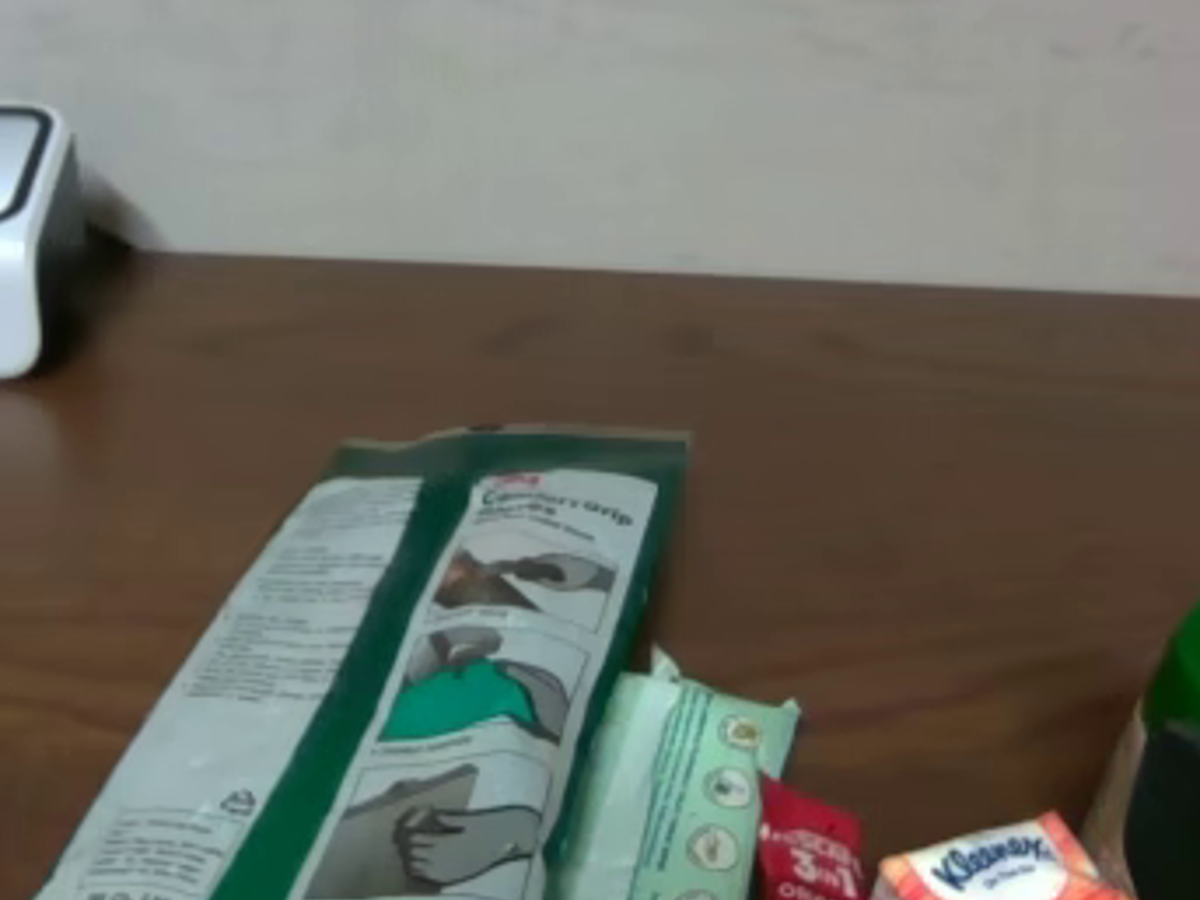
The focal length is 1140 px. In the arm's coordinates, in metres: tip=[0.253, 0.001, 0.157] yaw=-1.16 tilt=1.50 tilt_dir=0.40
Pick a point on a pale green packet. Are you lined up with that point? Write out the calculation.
Pale green packet: pixel (652, 898)
Where the gripper would land if lowered vertically: below the picture
Offset right in the picture ≈ 0.032 m
Offset up in the picture ≈ 0.109 m
Picture right, in the arm's axes = (cos(yaw), sin(yaw)) = (cos(-1.16), sin(-1.16)) = (0.399, -0.917)
Picture up, in the arm's axes = (-sin(yaw), cos(yaw)) = (0.917, 0.399)
Move = offset right · picture right + offset up · picture up = 0.032 · (0.399, -0.917) + 0.109 · (0.917, 0.399) = (0.113, 0.014) m
Target = tip + move = (0.253, 0.001) + (0.113, 0.014) = (0.366, 0.015) m
Length of the move = √(0.113² + 0.014²) = 0.114 m
Lined up (within 0.02 m)? 0.114 ≥ 0.02, so no
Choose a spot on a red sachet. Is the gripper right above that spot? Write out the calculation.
Red sachet: pixel (830, 880)
Where the gripper would land if lowered vertically: below the picture
Offset right in the picture ≈ 0.077 m
Offset up in the picture ≈ 0.122 m
Picture right, in the arm's axes = (cos(yaw), sin(yaw)) = (cos(-1.16), sin(-1.16)) = (0.399, -0.917)
Picture up, in the arm's axes = (-sin(yaw), cos(yaw)) = (0.917, 0.399)
Move = offset right · picture right + offset up · picture up = 0.077 · (0.399, -0.917) + 0.122 · (0.917, 0.399) = (0.143, -0.022) m
Target = tip + move = (0.253, 0.001) + (0.143, -0.022) = (0.396, -0.021) m
Length of the move = √(0.143² + (-0.022)²) = 0.145 m
Lined up (within 0.02 m)? 0.145 ≥ 0.02, so no
